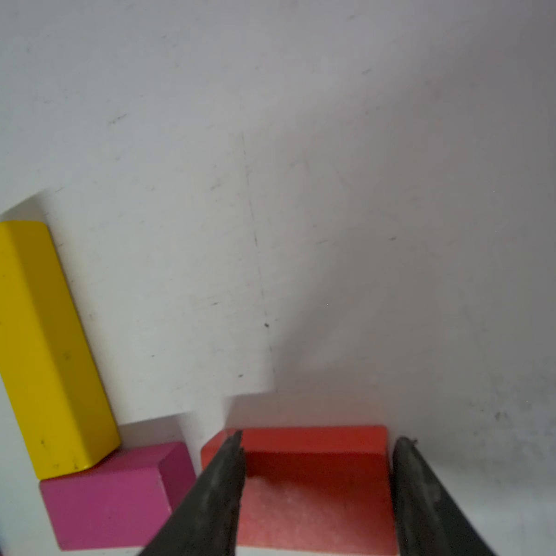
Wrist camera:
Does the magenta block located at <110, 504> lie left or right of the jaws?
Left.
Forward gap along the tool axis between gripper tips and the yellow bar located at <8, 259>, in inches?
1.6 inches.
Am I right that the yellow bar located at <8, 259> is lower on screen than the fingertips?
No.
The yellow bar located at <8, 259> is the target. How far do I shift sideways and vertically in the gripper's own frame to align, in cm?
Left by 11.4 centimeters and up by 4.3 centimeters.
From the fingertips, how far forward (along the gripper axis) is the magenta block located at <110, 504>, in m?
0.006 meters.
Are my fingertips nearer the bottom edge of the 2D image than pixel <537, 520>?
No.
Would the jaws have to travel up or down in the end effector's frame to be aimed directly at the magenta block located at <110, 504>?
Down.
